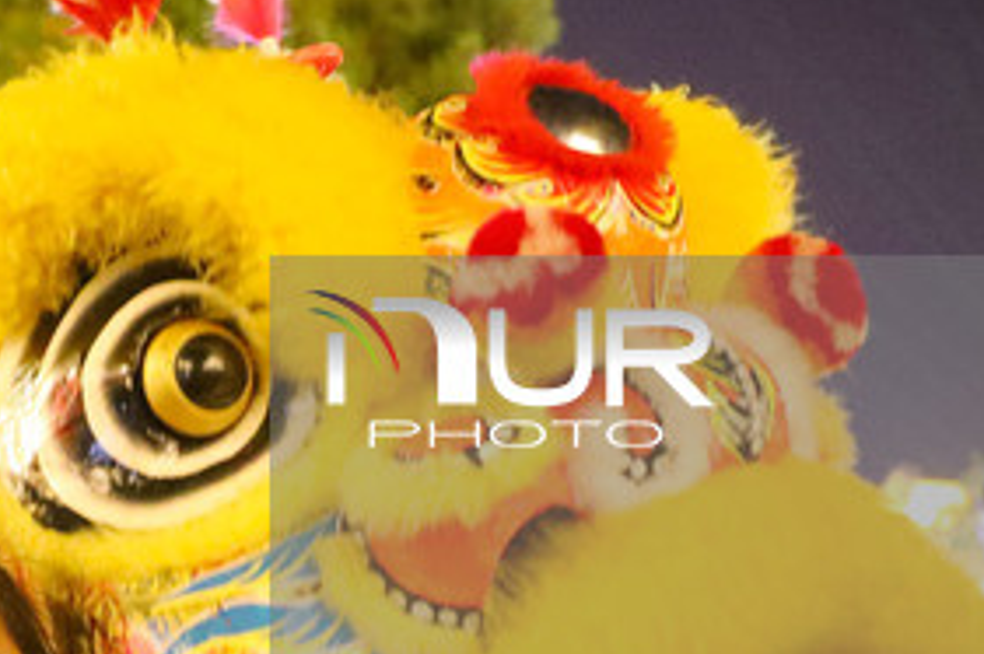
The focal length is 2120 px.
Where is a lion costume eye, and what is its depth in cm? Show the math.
Location: (134, 403)
Edges: (15, 491), (250, 316)
Apparent span = sqrt((250 - 15)**2 + (491 - 316)**2) = 293 px
Physical span ~ 23.7 cm
Distance from the camera = focal length * physical span / apparent span = 2120 * 23.7 / 293 = 171.5 cm
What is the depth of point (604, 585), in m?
1.703
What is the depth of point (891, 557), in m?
1.760
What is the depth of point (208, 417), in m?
1.710
